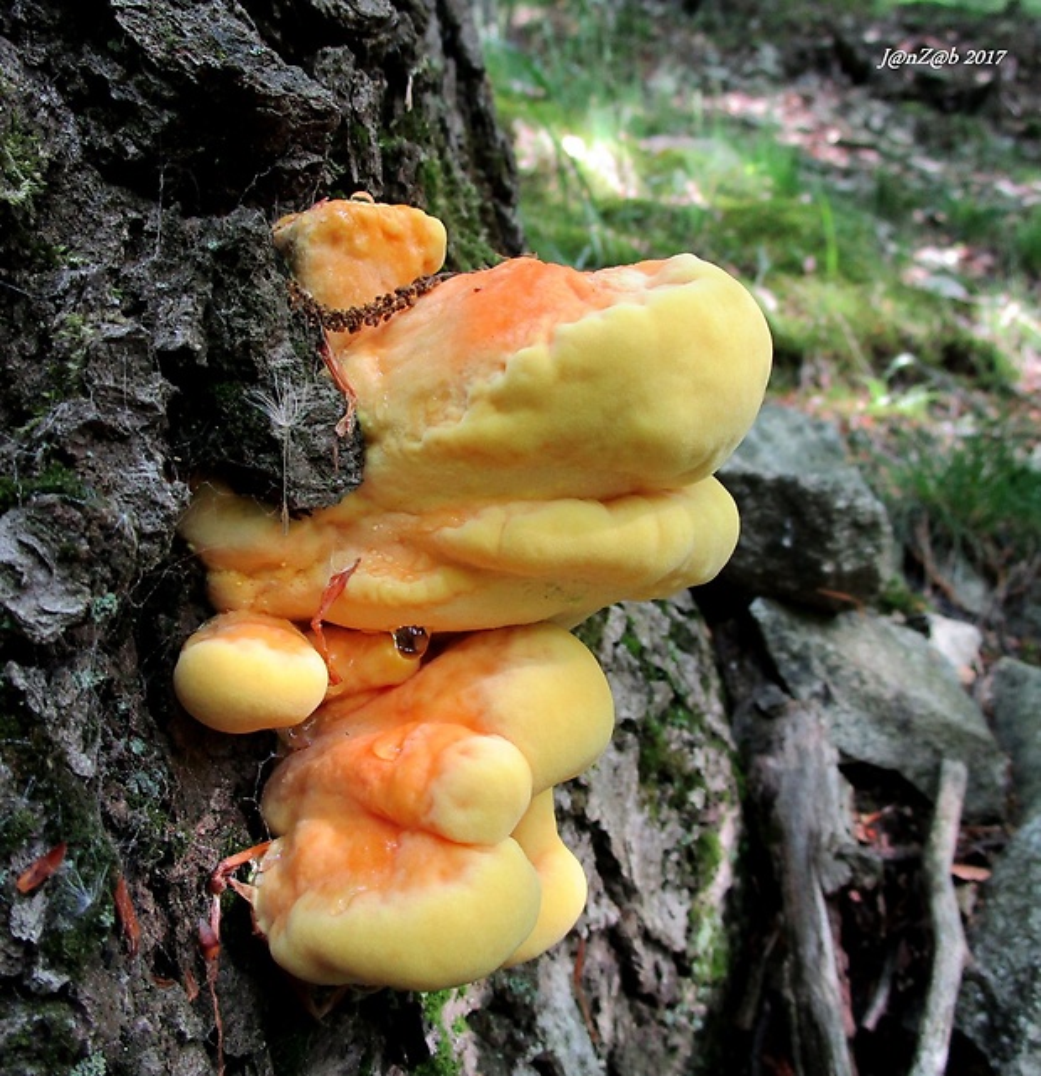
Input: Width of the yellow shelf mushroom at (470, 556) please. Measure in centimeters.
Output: 14.2 centimeters
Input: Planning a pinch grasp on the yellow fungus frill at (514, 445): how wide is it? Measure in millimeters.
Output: 163 millimeters
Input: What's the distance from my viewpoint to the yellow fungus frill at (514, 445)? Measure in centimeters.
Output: 38.7 centimeters
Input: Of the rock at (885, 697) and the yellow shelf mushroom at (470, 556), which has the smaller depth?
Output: the yellow shelf mushroom
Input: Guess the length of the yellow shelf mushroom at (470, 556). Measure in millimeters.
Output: 205 millimeters
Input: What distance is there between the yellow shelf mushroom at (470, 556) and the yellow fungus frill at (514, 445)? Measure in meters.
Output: 0.035 meters
